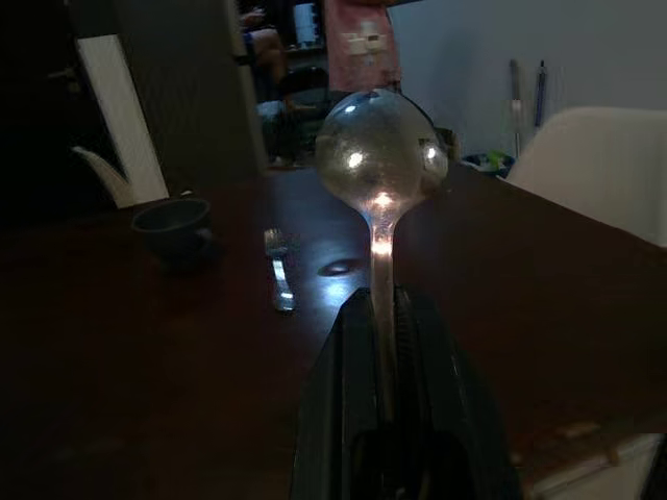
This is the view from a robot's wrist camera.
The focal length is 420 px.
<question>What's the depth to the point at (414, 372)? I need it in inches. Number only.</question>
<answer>3</answer>
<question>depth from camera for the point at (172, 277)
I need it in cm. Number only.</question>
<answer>49</answer>
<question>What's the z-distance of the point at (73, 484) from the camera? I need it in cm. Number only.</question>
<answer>27</answer>
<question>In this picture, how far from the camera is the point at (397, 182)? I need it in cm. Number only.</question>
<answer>12</answer>
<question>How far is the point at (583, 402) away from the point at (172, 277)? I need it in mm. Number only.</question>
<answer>419</answer>
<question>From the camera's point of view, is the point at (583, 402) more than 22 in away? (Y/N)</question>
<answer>N</answer>
